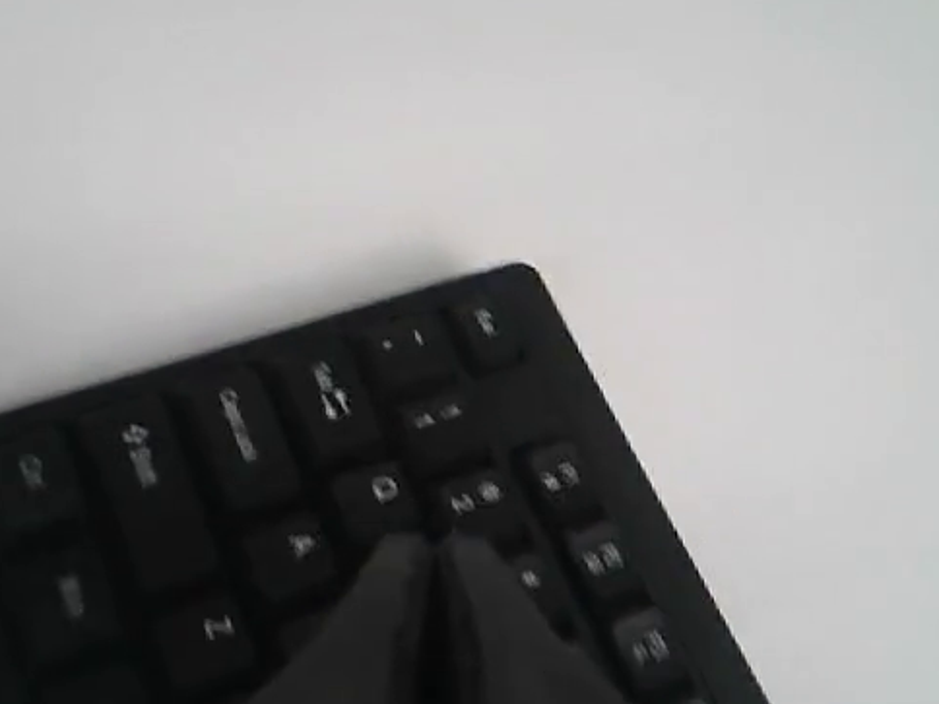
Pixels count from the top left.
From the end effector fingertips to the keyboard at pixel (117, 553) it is 7.7cm.
